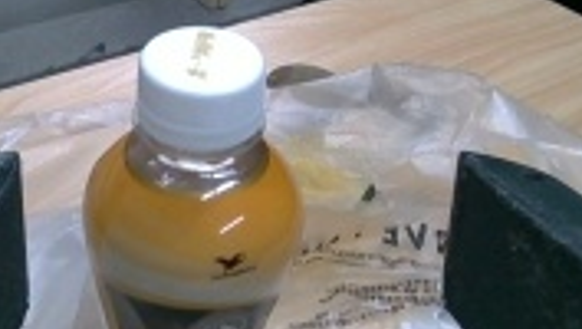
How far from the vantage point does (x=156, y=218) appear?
168mm

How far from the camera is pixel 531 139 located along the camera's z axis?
313 mm

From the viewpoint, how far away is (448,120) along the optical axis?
1.033ft

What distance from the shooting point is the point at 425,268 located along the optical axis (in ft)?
1.091

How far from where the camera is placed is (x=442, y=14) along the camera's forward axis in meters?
0.563

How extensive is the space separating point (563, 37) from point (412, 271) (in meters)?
0.298

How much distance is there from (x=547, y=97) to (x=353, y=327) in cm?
25.1

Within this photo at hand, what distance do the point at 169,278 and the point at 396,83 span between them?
6.72 inches

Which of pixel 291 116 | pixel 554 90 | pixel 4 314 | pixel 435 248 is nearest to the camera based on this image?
pixel 4 314

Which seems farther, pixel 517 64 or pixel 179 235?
pixel 517 64

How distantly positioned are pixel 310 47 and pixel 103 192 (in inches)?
13.61

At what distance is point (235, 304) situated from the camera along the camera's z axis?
0.180 m

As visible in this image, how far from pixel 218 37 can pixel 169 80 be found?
0.022 meters

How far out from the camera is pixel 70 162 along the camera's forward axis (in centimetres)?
27.7

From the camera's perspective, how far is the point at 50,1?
1694 millimetres

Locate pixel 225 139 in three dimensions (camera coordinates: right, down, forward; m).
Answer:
(-0.015, -0.006, 0.163)

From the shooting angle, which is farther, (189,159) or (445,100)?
(445,100)

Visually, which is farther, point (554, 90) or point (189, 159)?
point (554, 90)

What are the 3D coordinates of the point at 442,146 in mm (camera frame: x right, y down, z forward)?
(63, -8, 325)

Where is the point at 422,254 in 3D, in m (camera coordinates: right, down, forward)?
(0.056, 0.040, 0.333)

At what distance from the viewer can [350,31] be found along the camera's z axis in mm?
530

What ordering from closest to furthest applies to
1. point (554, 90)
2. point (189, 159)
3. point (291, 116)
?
point (189, 159) < point (291, 116) < point (554, 90)

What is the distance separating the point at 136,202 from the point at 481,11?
1.515 ft
